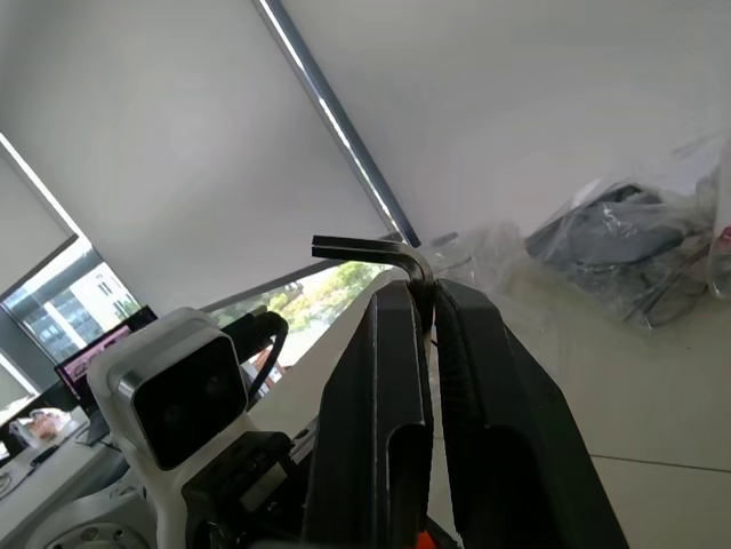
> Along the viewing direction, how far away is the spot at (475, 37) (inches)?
30.4in
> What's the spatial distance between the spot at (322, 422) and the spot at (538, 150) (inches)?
34.0in
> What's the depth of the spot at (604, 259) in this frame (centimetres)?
45.5cm
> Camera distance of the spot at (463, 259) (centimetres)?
63.9cm
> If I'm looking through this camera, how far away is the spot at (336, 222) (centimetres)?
117.5cm
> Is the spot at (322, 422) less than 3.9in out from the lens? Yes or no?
yes
